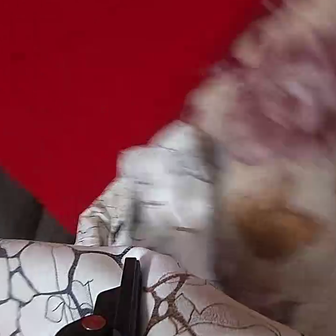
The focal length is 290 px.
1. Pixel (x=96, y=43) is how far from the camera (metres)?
roughly 0.422 metres
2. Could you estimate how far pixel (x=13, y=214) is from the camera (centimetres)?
roughly 75.6 centimetres
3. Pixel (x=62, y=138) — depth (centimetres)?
roughly 52.8 centimetres
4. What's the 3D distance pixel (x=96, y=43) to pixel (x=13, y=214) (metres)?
roughly 0.581 metres
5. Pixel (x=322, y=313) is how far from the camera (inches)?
roughly 4.1 inches
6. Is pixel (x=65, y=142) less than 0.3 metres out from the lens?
nope
